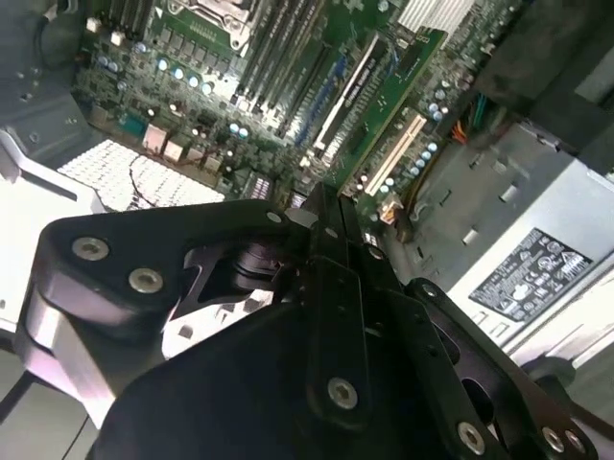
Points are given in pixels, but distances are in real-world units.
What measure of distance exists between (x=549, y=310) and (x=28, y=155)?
0.36m

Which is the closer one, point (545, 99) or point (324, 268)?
point (324, 268)

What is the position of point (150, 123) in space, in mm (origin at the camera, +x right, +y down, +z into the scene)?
(-145, -97, 354)

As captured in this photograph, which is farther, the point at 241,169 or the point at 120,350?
the point at 241,169

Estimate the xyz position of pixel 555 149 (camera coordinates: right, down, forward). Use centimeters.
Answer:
(15.1, -4.7, 22.7)

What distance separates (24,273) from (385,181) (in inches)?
18.30

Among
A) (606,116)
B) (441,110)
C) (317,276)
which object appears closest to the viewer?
(317,276)

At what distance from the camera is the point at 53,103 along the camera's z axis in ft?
0.92

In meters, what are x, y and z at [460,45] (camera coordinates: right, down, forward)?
(0.129, -0.151, 0.313)

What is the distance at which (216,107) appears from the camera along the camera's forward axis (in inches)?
13.68

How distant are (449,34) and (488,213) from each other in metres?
0.15

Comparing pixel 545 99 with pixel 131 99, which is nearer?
pixel 545 99

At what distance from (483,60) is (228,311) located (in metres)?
0.37

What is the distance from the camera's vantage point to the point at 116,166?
0.30 meters

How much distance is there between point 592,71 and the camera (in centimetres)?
20.4

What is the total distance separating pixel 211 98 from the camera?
34.3 cm

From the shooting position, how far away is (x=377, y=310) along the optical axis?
10.5 centimetres

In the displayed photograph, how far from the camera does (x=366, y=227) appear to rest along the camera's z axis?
1.316 ft

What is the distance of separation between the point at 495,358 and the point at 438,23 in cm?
28.3

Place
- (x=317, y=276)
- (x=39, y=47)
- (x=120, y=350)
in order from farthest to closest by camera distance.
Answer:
(x=39, y=47), (x=317, y=276), (x=120, y=350)

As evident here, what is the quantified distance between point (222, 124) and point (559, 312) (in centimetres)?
31.3

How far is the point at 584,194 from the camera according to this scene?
0.717 ft

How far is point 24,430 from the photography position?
1.40m
